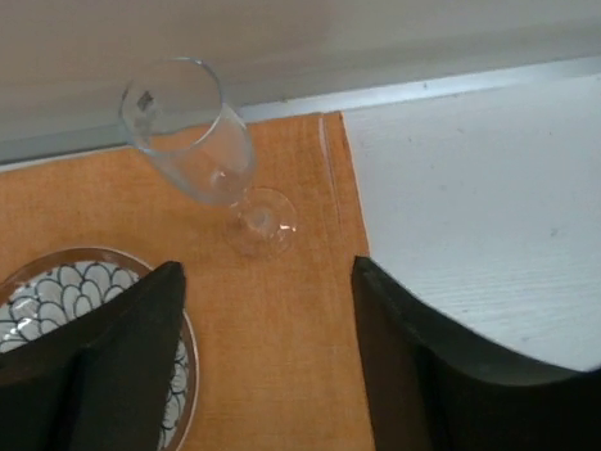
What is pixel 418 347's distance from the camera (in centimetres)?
8.3

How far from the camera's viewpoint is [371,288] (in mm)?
119

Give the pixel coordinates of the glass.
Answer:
(194,138)

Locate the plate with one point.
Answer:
(66, 292)

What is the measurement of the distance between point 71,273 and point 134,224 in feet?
0.218

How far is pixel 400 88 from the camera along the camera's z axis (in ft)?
1.563

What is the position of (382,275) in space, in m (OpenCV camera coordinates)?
(0.020, 0.012, 0.127)

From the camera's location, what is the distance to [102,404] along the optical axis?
0.085 meters

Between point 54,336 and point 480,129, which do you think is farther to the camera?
point 480,129

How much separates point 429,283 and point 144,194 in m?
0.260

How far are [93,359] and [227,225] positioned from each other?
0.355 meters

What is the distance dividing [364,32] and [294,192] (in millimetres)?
137

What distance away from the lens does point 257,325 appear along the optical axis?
41.2 centimetres

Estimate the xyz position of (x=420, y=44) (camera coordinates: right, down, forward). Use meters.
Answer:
(0.098, -0.148, 0.410)

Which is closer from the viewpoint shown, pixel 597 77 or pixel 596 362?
pixel 596 362

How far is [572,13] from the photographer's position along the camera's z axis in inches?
15.38

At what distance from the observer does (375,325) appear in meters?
0.115

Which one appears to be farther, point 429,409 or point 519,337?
point 519,337

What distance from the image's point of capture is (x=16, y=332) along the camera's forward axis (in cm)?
42.4
